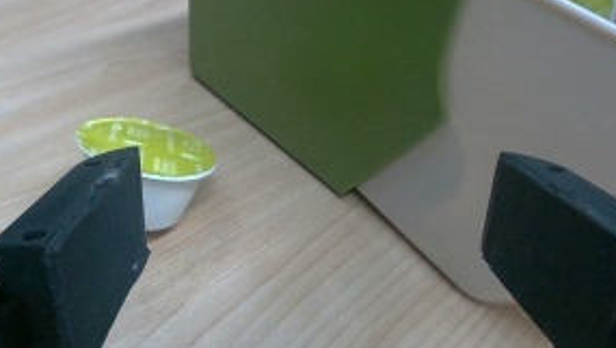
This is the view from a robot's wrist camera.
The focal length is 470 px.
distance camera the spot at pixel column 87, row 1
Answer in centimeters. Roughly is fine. 31cm
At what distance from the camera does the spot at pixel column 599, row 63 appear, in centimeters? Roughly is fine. 13cm
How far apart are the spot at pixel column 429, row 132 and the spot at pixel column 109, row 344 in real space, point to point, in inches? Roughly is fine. 5in
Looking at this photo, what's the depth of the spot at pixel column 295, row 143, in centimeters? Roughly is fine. 23cm
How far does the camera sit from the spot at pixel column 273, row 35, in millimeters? 203mm
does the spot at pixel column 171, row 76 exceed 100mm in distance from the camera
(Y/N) Y
